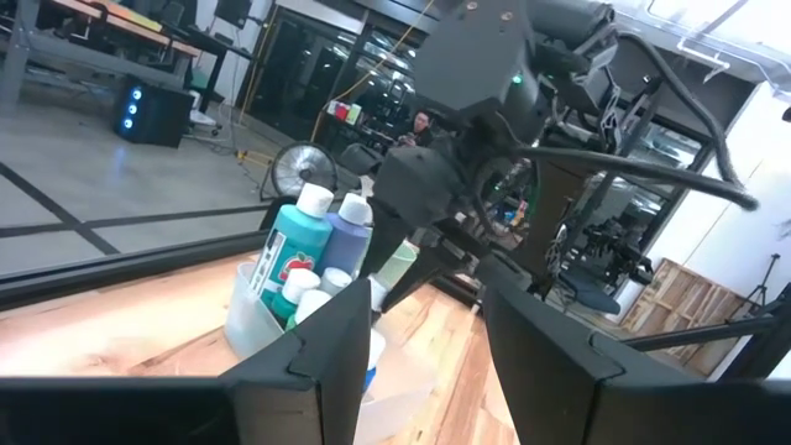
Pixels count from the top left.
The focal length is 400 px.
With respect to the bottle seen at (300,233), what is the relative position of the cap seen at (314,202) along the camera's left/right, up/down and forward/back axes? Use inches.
right: 0.4 in, then up: 1.0 in, then forward: 0.3 in

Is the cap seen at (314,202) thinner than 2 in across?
yes

